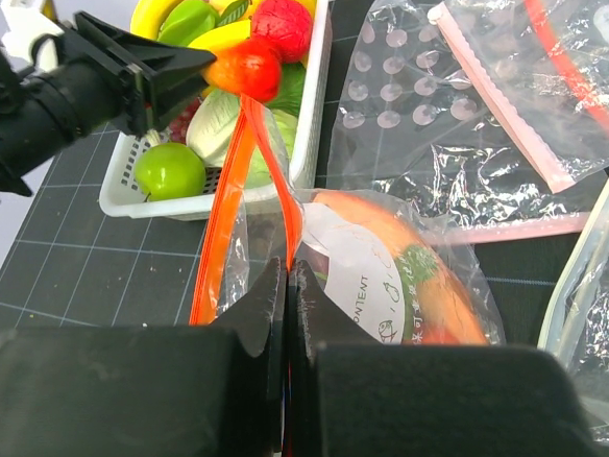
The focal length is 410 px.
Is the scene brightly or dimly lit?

Brightly lit

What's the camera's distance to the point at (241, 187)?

about 191 mm

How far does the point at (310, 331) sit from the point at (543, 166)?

about 316 mm

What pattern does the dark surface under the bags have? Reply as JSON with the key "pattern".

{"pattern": "grid of thin light lines"}

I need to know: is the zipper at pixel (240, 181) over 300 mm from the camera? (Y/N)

N

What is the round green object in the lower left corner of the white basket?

It looks like a green apple.

